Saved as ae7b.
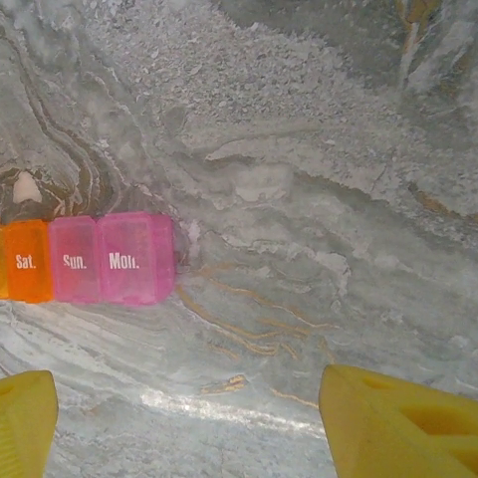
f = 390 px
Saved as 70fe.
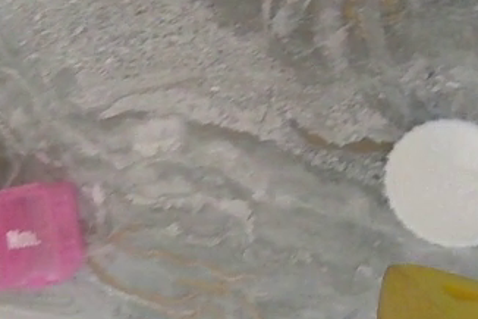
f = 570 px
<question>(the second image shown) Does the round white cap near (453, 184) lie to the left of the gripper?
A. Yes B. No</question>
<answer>B</answer>
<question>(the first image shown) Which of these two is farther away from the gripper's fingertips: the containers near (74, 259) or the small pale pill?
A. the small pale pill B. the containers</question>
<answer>A</answer>
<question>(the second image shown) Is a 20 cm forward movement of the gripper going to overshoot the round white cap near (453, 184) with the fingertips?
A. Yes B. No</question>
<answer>A</answer>
